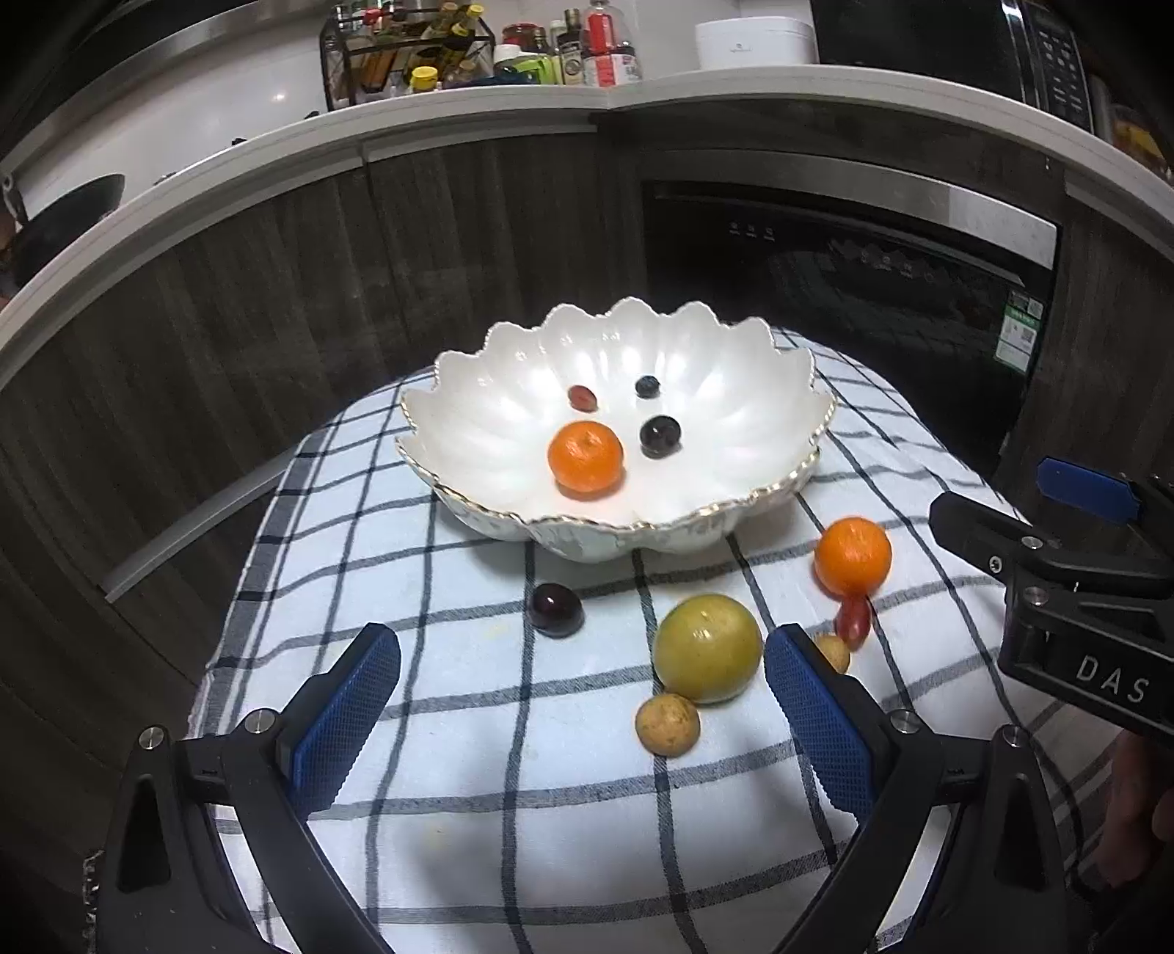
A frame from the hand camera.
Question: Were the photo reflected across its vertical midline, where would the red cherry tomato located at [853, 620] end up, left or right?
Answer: Left

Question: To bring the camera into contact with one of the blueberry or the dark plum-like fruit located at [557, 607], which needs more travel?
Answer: The blueberry

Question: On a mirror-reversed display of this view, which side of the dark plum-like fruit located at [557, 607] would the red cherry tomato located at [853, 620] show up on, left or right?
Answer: Left

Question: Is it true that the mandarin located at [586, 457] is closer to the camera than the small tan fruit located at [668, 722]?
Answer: No

